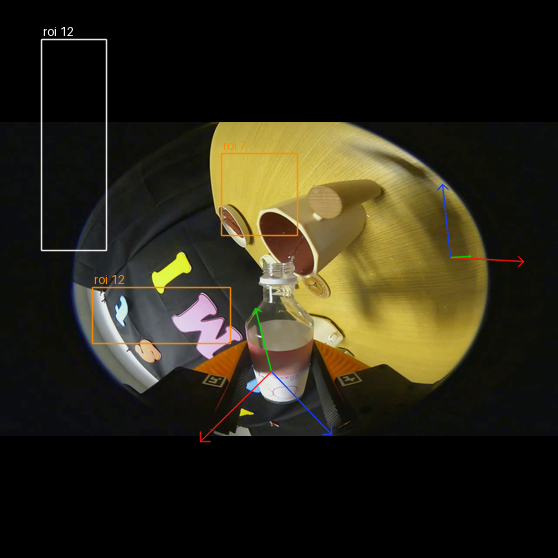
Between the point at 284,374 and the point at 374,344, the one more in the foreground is the point at 284,374.
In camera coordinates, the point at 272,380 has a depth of 10.6cm.
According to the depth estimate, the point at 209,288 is 68.1cm from the camera.
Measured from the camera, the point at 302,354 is 10.6cm away.
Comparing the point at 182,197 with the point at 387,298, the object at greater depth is the point at 182,197.
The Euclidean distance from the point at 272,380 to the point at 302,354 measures 4.6cm.
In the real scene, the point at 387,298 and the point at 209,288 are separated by 74.4cm, point to point.
